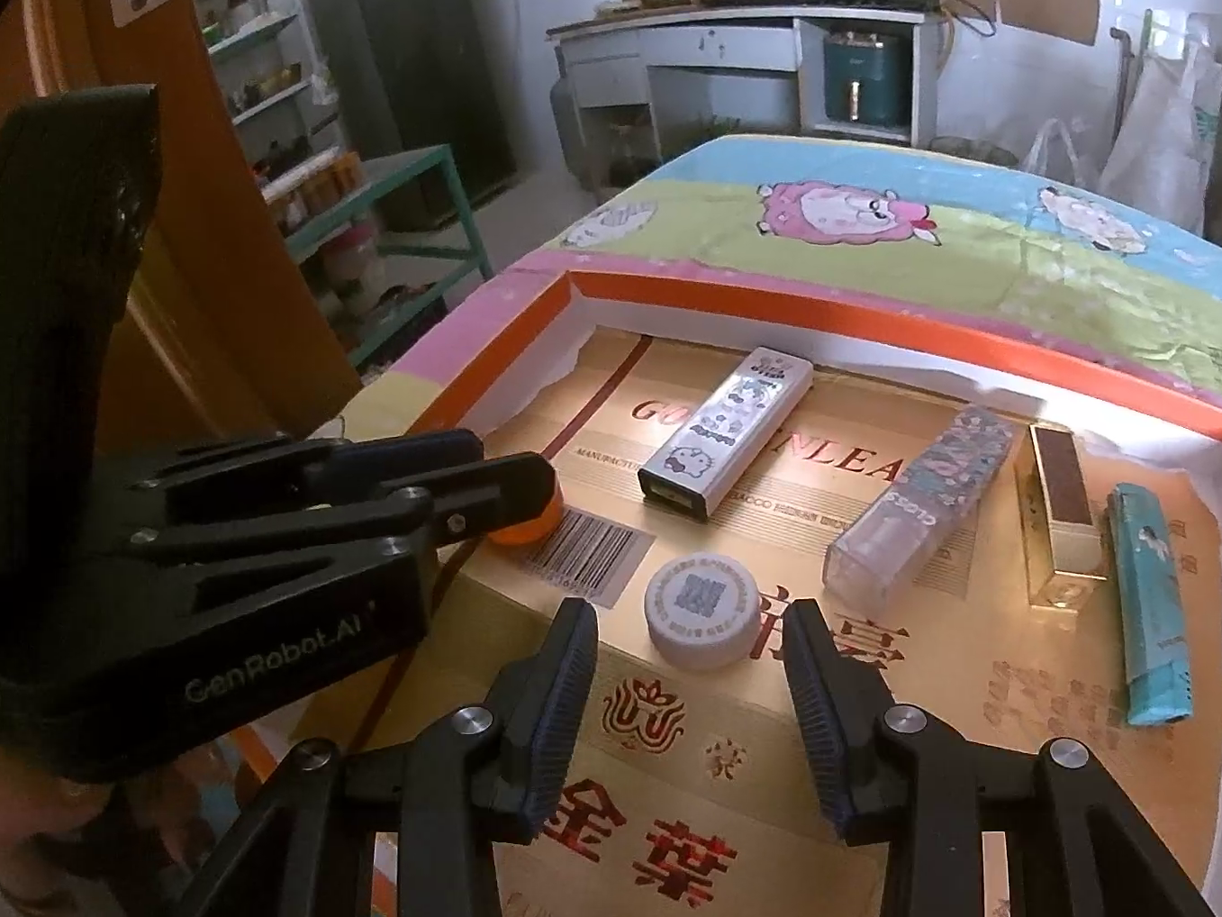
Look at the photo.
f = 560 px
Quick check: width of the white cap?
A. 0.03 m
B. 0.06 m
A
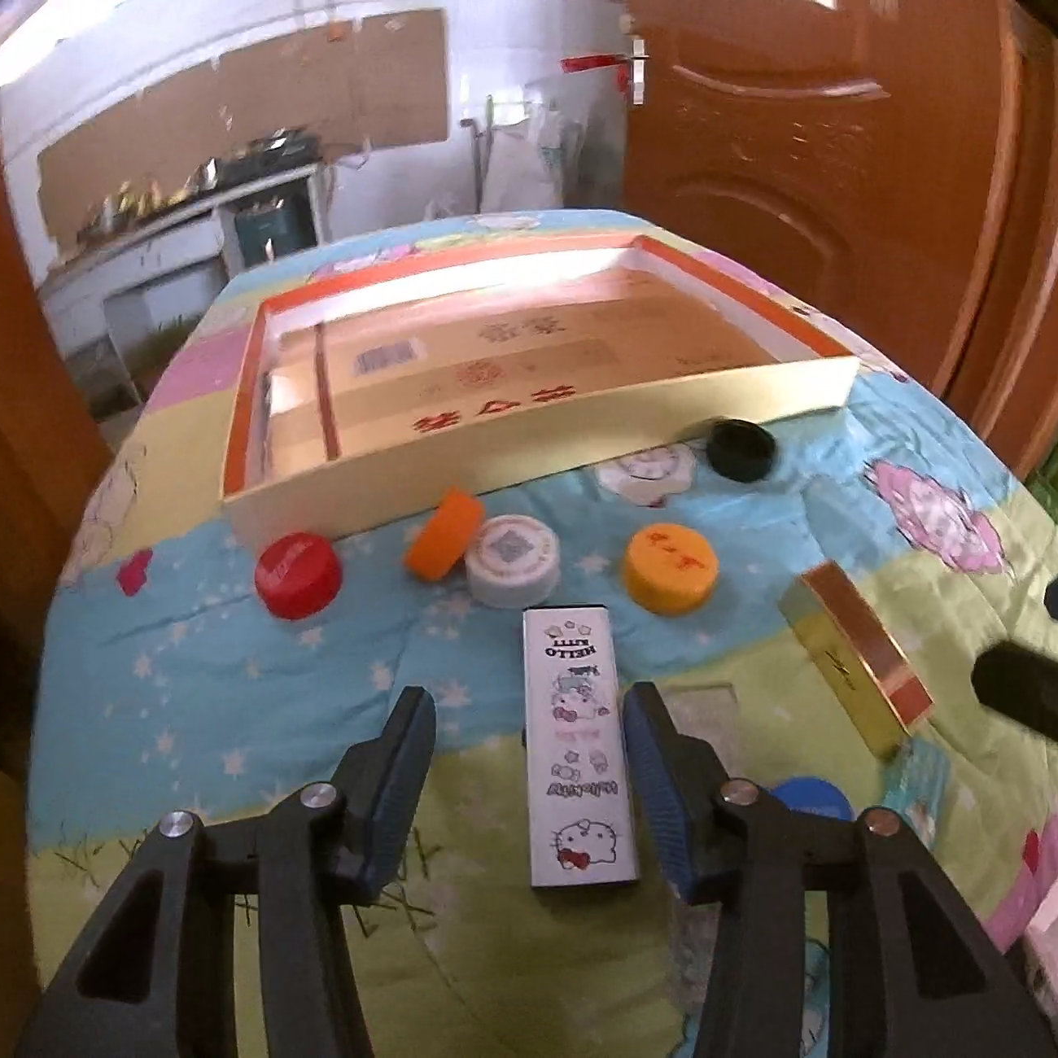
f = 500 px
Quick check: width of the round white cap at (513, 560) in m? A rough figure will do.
0.03 m
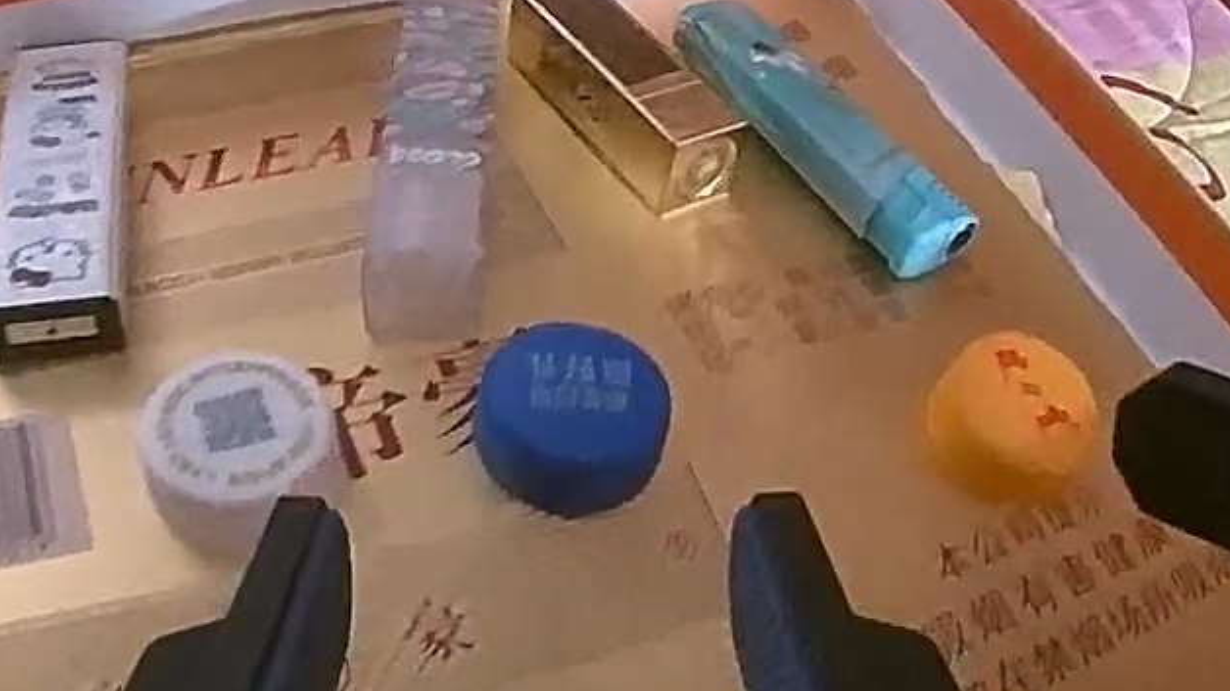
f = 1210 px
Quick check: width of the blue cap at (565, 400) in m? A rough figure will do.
0.03 m
